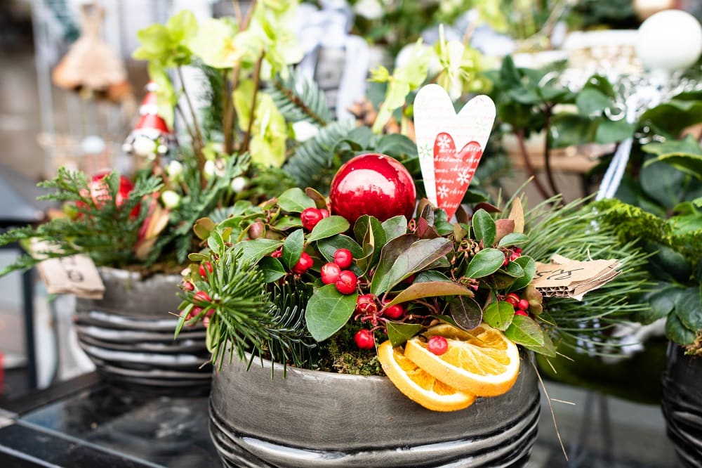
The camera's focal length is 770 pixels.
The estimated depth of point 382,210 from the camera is 54.9 centimetres.
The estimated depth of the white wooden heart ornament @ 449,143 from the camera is 59.1 centimetres.
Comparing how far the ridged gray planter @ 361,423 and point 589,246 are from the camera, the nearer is the ridged gray planter @ 361,423.
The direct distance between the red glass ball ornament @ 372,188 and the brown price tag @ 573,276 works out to 15.0 centimetres.
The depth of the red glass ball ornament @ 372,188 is 54.2 centimetres.
